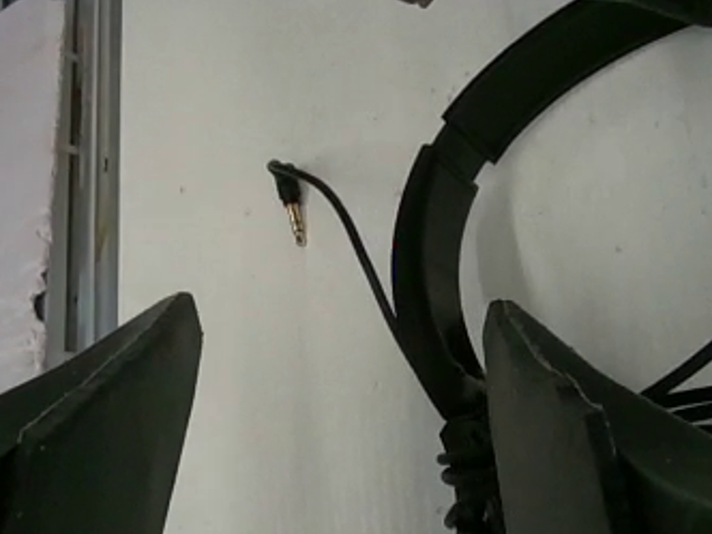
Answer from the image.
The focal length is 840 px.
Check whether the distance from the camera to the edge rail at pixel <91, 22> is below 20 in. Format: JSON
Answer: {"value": true}
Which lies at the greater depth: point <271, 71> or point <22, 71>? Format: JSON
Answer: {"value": "point <22, 71>"}
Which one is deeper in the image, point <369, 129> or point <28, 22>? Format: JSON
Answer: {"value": "point <28, 22>"}
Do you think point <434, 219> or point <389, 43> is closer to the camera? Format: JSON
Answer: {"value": "point <434, 219>"}
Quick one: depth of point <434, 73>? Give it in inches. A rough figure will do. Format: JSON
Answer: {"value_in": 10}
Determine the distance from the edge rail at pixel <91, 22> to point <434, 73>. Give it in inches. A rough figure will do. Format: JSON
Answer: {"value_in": 8}
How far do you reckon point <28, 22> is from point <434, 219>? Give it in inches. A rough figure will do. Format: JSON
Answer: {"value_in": 11}
